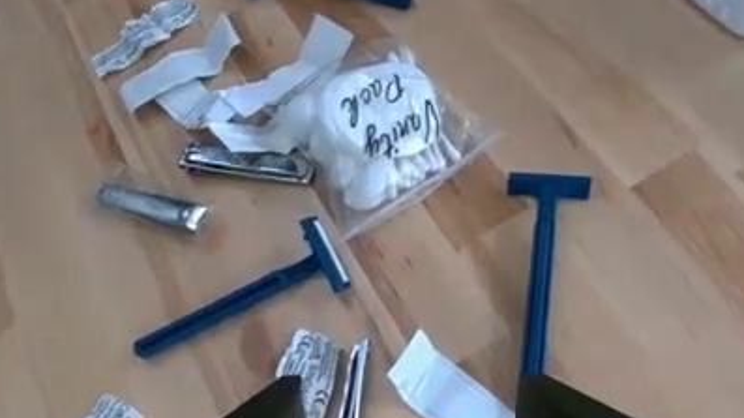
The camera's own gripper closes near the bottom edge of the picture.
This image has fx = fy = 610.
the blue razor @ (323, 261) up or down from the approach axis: down
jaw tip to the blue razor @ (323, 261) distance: 0.195 metres
